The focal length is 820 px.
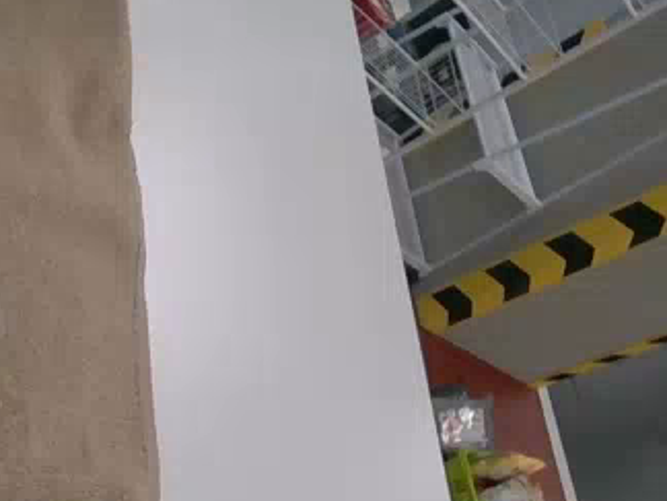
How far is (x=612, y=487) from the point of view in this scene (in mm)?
3413

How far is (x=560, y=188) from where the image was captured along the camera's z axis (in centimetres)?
245.0

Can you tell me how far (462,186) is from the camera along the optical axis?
8.744 feet

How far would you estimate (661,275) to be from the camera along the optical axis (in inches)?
98.35

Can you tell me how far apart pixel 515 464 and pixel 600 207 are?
2.537ft

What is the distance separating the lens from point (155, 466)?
33.7 cm

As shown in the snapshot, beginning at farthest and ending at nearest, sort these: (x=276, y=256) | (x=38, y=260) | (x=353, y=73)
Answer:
(x=353, y=73), (x=276, y=256), (x=38, y=260)

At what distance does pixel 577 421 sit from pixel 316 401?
3170 millimetres

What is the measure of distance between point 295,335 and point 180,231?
96 mm

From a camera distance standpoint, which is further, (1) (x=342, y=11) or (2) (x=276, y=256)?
(1) (x=342, y=11)

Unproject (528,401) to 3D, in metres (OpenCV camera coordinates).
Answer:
(0.705, 0.557, 3.053)

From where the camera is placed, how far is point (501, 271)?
2.486 metres

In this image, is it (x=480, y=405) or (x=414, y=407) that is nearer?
(x=414, y=407)

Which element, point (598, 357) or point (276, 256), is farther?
point (598, 357)

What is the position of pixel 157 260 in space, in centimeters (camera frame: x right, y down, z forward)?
(-9.0, 0.5, 41.0)

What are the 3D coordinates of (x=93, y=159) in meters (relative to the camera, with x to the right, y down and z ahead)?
(-0.116, -0.044, 0.387)

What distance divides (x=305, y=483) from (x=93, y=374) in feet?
0.477

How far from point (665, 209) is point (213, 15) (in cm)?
192.6

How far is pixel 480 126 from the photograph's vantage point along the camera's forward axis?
226.1cm

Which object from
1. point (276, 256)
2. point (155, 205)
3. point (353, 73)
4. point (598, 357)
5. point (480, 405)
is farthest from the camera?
point (598, 357)

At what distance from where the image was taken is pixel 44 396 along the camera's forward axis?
30.7 centimetres

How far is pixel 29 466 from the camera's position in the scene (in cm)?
28.6

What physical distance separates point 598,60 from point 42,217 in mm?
2443
